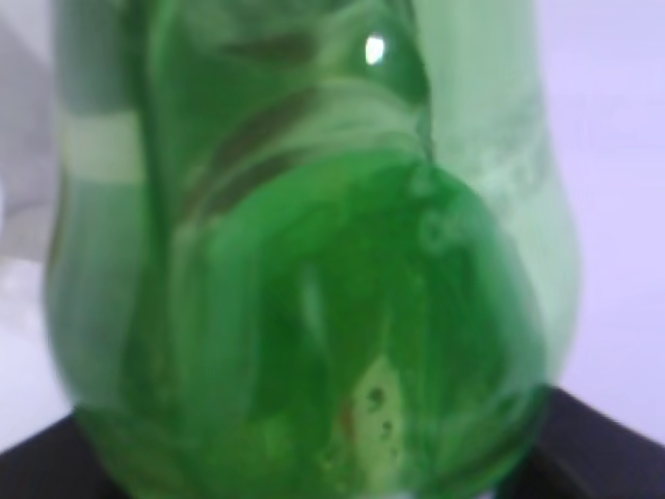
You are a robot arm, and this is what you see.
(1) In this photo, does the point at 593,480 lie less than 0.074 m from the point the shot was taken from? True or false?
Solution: true
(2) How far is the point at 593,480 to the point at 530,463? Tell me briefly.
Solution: Estimated: 0.008 m.
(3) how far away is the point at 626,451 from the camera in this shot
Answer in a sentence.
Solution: That's 0.062 m.
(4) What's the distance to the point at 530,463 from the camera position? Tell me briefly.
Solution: 0.062 m.
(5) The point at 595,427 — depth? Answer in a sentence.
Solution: That's 0.069 m.
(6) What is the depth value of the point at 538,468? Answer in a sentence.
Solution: The depth is 0.059 m.
